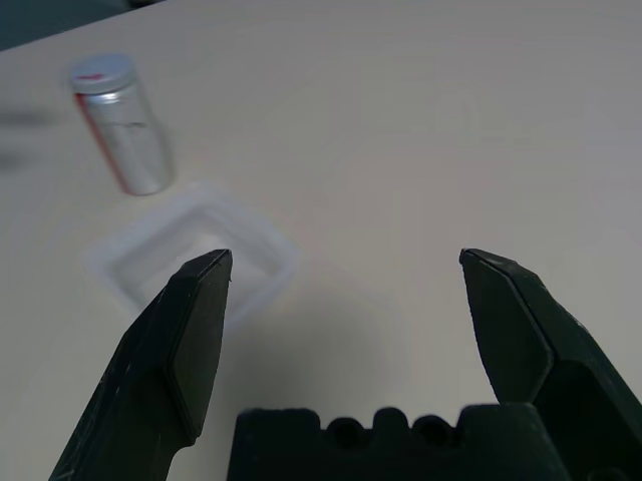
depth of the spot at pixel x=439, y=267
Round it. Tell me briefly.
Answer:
Looking through the camera, the spot at pixel x=439, y=267 is about 30 cm away.
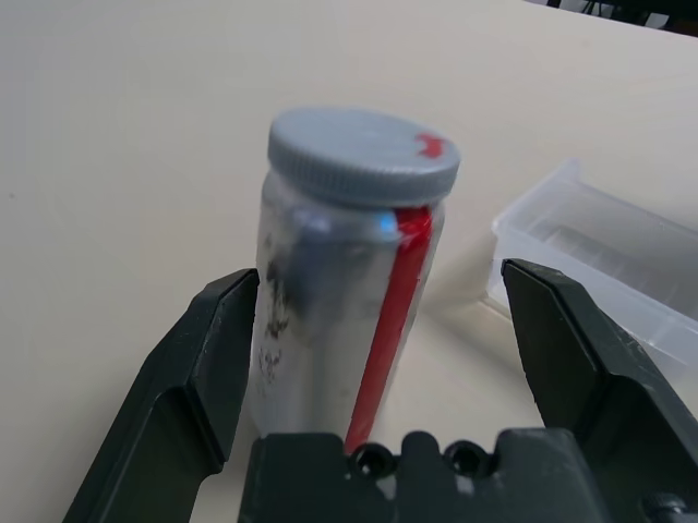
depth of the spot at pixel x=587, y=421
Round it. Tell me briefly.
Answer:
Looking through the camera, the spot at pixel x=587, y=421 is about 8 cm away.
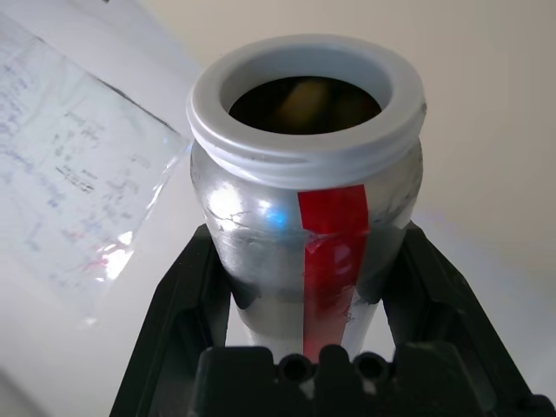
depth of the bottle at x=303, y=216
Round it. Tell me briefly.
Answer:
Looking through the camera, the bottle at x=303, y=216 is about 6 cm away.
